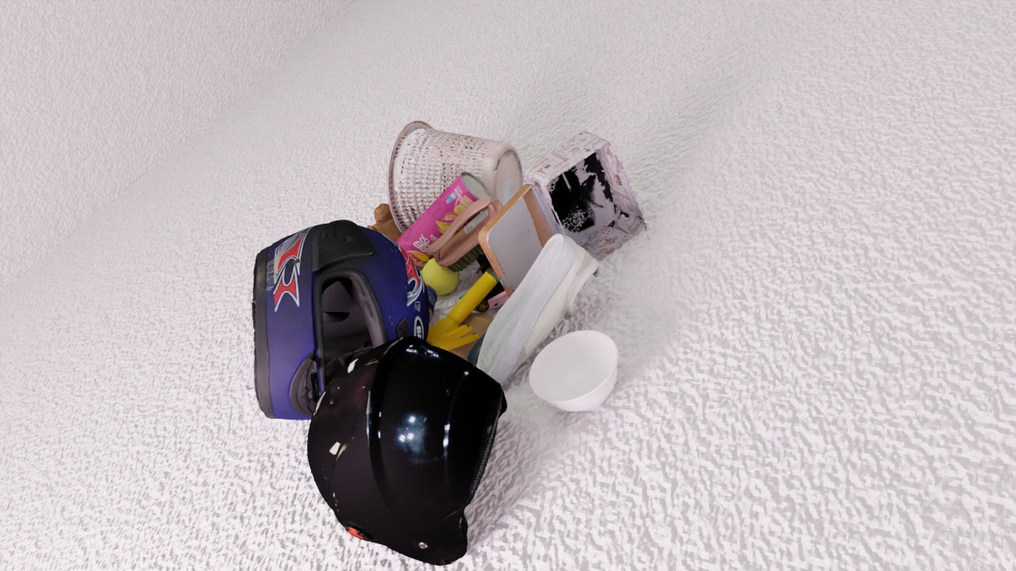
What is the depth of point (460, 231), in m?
1.161
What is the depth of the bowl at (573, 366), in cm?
92.6
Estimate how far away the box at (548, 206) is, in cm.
110.8
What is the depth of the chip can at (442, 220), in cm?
125.2
